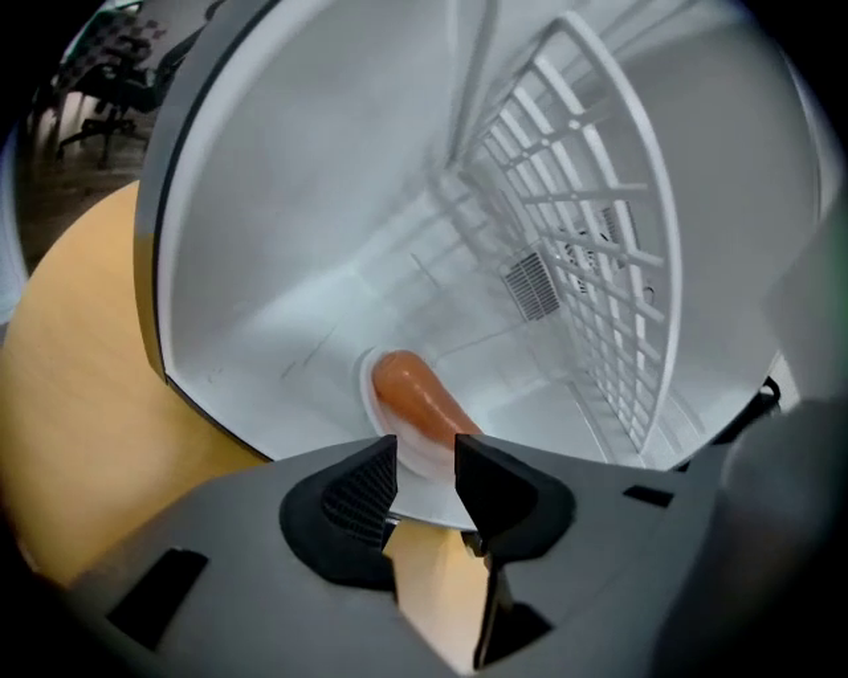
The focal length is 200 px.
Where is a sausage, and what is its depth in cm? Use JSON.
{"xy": [407, 387], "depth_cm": 15.4}
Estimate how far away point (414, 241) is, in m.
0.215
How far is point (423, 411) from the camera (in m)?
0.162
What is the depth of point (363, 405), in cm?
15.5
